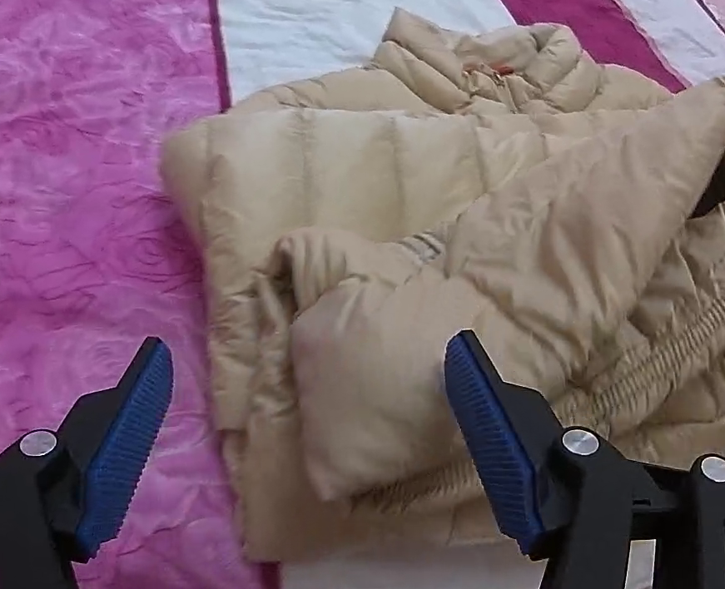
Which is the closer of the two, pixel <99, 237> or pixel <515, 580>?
pixel <515, 580>
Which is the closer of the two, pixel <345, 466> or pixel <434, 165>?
pixel <345, 466>
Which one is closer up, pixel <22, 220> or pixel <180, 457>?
pixel <180, 457>
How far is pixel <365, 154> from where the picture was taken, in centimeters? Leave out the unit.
23.0
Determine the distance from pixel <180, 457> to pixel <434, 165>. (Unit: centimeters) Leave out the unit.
18.2
